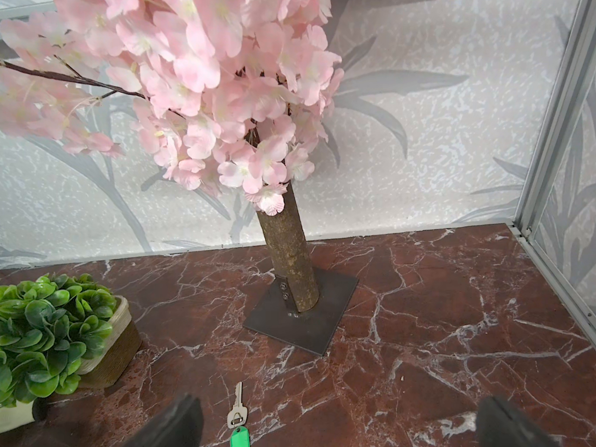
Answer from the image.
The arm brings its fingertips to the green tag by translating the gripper 4.5 inches to the left, 10.0 inches down and 5.5 inches forward.
